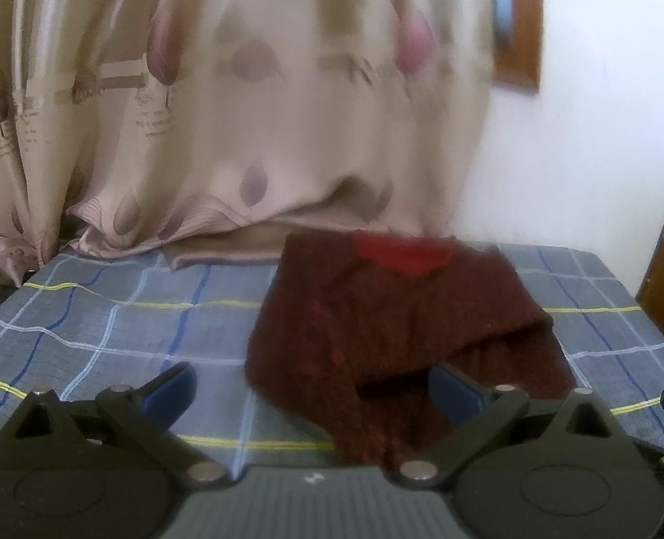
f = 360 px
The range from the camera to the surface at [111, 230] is 21.2 inches.
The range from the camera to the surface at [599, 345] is 17.2 inches.
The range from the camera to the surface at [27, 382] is 12.2 inches.
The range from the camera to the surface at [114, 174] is 22.0 inches.
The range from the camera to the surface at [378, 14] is 17.2 inches.
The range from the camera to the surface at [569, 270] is 24.3 inches.
